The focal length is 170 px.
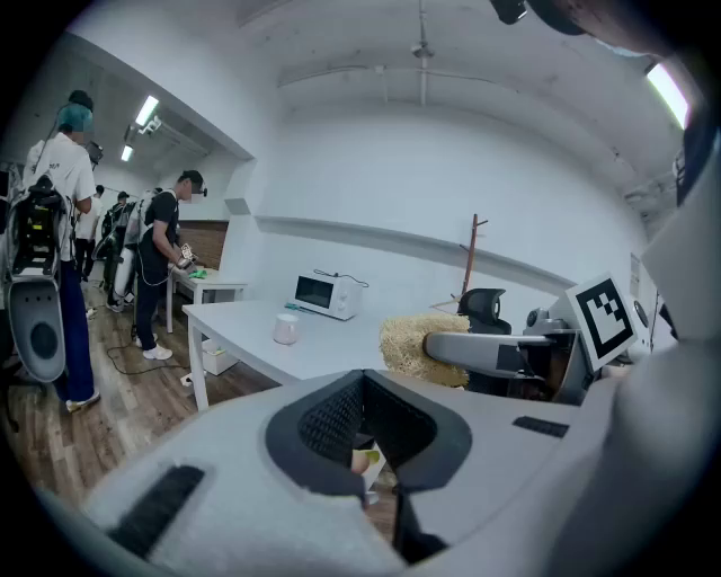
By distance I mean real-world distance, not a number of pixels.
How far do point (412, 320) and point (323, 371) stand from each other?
15.65 inches

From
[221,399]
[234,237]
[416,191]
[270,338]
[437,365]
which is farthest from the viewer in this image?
[234,237]

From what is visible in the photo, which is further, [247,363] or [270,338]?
[270,338]

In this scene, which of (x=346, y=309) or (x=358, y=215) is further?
(x=358, y=215)

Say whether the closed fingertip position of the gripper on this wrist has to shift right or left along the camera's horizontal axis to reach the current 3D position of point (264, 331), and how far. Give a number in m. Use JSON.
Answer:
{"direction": "left", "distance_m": 0.387}

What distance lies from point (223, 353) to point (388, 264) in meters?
1.630

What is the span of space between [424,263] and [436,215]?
1.312 ft

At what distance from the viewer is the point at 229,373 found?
3.865 feet

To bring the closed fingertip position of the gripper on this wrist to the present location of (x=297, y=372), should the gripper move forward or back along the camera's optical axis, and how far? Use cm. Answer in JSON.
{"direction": "forward", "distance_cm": 30.9}

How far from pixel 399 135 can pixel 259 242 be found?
185.8cm

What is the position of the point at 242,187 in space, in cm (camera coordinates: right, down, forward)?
(-125.7, -105.9, 144.2)

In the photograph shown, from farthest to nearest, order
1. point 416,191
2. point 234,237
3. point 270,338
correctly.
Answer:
point 234,237 > point 416,191 > point 270,338

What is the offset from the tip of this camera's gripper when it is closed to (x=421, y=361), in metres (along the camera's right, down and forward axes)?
(0.050, 0.017, 0.038)

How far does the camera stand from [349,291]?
1.017 m

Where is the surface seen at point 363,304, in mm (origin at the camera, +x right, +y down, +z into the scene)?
(22, 159, 1480)

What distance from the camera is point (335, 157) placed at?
4.687ft

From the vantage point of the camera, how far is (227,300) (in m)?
1.655

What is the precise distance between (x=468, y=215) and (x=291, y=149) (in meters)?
1.955

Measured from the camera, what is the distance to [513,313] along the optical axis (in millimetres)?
1179

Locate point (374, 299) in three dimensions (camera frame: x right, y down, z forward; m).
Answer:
(0.119, 0.108, 1.459)

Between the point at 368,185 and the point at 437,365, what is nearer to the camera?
the point at 437,365

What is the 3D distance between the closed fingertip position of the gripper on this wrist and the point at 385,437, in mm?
47

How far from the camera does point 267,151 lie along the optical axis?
149.9 centimetres

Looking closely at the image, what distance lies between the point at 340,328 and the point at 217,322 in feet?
1.878

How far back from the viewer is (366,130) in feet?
4.467

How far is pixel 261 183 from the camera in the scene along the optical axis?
157.2cm

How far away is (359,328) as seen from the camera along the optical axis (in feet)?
3.187
